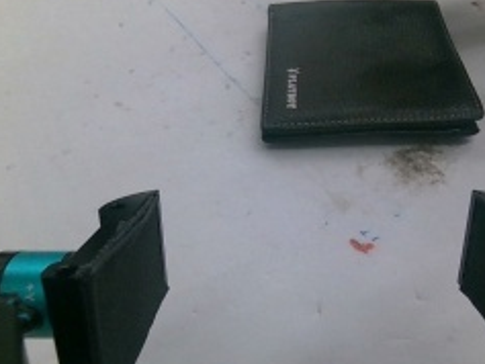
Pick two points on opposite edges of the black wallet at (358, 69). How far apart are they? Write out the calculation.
True size ~ 9.6 cm
Endpoints: (266, 72), (463, 66)
Apparent size = sqrt((463 - 266)**2 + (72 - 66)**2) = 197 px
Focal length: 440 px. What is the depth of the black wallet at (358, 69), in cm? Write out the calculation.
Distance = focal length * true size / apparent size = 440 * 9.6 / 197 = 21.4 cm
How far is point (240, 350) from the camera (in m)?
0.14
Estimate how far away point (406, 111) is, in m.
0.20
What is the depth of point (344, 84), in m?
0.21
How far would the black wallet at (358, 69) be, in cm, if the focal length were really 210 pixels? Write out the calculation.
Distance = focal length * true size / apparent size = 210 * 9.6 / 197 = 10.2 cm
